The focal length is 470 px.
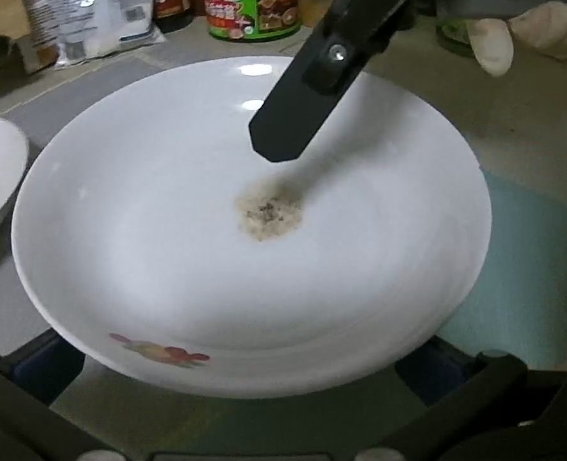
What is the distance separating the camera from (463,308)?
19.4 cm

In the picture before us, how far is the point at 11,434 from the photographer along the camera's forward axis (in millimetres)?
64

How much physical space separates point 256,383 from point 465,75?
35.5cm

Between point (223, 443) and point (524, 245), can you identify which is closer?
point (223, 443)

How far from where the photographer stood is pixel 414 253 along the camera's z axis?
6.48 inches

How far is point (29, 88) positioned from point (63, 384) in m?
0.36

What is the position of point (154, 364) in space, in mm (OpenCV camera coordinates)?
(-33, 35, 117)

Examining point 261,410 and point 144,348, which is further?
point 261,410

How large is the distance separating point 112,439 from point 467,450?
0.13 metres

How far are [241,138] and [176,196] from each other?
45 mm

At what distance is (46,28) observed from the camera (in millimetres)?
391

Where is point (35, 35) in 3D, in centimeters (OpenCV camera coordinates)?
(-23.9, -19.1, 38.9)

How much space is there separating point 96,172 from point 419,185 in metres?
0.13

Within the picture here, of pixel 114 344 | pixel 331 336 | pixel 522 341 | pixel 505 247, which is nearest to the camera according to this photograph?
pixel 114 344

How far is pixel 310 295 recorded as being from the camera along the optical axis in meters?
0.16

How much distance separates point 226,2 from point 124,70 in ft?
0.37

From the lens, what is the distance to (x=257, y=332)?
0.15 metres

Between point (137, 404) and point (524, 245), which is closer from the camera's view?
point (137, 404)

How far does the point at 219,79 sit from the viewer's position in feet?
0.72

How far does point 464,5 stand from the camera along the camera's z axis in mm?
166

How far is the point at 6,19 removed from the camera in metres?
0.34

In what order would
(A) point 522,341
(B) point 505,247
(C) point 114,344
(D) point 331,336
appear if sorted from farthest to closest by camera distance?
(B) point 505,247, (A) point 522,341, (D) point 331,336, (C) point 114,344

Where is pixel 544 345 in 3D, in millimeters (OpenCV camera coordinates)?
(113, 50, 177)
